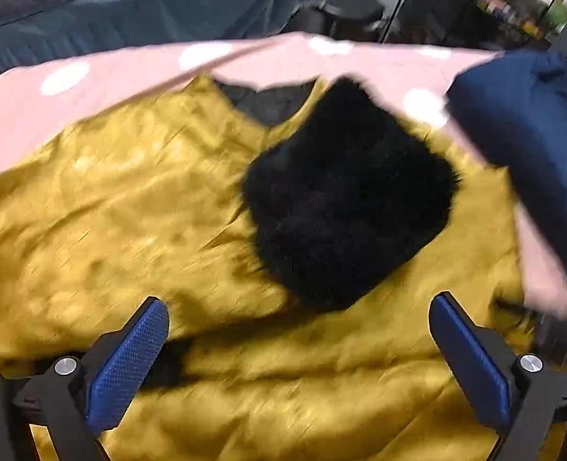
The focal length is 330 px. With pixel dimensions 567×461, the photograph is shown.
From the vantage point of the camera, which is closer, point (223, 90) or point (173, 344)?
point (173, 344)

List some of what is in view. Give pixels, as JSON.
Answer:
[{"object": "black furry hood", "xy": [347, 195]}, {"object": "mustard-yellow coat", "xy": [97, 228]}]

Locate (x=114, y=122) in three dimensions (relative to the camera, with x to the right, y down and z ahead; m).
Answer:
(-0.151, -0.092, 0.251)

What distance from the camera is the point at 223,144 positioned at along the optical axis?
0.273 meters

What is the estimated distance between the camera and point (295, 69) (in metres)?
0.396

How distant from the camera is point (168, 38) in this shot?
81.2 cm

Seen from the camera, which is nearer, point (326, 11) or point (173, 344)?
point (173, 344)

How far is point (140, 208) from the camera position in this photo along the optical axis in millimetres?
230

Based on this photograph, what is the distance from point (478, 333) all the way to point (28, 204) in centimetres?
29.6

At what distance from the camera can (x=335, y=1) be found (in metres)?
0.976

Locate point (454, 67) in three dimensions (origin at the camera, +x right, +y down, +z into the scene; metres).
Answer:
(0.296, -0.279, 0.461)

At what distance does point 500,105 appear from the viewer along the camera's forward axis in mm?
328

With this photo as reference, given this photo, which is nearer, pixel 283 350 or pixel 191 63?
pixel 283 350

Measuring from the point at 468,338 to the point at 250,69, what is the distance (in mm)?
395

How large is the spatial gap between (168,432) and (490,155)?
0.455m

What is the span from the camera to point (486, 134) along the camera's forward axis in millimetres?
356

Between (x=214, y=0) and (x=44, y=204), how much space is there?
0.787 meters

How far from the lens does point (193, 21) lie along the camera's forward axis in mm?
773
